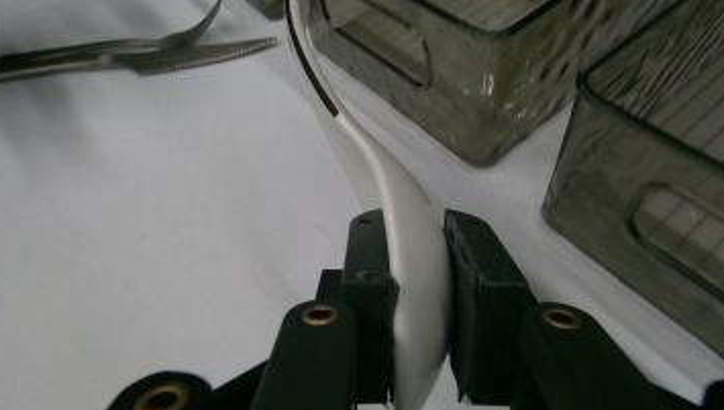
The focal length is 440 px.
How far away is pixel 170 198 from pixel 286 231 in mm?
72

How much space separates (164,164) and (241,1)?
15.4cm

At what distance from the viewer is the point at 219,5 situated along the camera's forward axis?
1.005 feet

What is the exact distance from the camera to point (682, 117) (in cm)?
21.3

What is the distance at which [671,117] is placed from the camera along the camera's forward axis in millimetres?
214

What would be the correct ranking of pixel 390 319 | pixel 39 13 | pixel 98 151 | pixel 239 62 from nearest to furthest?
pixel 390 319 → pixel 98 151 → pixel 239 62 → pixel 39 13

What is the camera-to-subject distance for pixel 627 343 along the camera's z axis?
160 mm

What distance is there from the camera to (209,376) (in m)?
0.181

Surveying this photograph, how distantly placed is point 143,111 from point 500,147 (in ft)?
0.720

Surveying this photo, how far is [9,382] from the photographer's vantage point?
0.195 metres

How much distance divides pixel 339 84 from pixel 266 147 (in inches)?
2.34

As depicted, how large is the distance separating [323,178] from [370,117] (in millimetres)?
47

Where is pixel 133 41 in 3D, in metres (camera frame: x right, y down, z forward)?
(-0.163, -0.117, 0.321)

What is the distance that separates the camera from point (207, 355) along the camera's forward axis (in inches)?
7.34

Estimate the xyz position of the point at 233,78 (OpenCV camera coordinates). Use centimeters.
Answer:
(-8.2, -8.1, 28.7)

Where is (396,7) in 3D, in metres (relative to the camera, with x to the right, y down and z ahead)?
(0.014, -0.082, 0.184)

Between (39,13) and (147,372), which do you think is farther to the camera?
(39,13)

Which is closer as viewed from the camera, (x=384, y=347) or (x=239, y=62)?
(x=384, y=347)

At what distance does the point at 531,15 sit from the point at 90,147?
256mm

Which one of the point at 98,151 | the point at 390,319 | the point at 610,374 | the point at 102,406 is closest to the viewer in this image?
the point at 610,374

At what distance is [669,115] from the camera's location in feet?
0.705

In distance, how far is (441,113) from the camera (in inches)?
8.21

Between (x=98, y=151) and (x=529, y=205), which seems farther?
(x=98, y=151)
